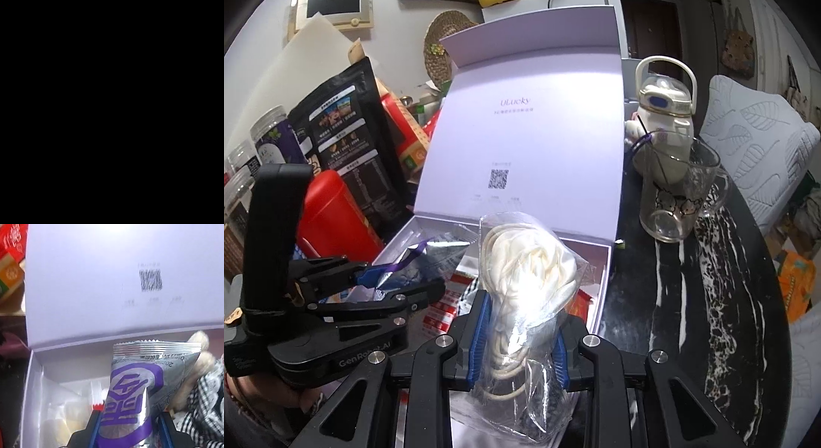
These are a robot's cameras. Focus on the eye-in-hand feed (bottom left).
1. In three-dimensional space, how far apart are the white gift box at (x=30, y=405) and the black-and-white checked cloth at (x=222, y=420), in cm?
13.7 centimetres
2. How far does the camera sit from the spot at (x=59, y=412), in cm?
12.9 centimetres
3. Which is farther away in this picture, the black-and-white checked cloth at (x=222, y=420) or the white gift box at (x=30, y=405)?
the white gift box
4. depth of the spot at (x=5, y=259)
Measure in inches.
6.0 inches
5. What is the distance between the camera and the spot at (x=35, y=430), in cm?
11.8 centimetres
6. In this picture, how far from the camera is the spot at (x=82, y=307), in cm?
15.6 centimetres
